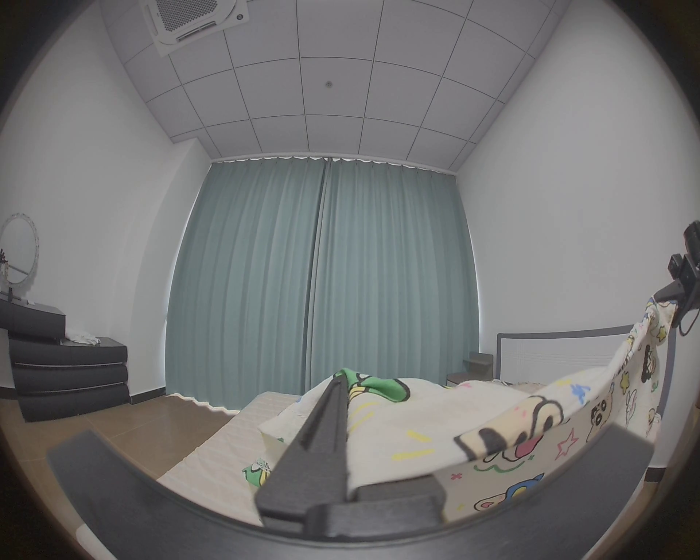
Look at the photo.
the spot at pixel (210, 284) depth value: 5.3 ft
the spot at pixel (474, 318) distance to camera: 5.7 ft
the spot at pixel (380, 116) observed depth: 5.0 ft
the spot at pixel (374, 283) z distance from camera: 5.7 ft
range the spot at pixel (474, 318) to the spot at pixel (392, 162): 6.8 ft
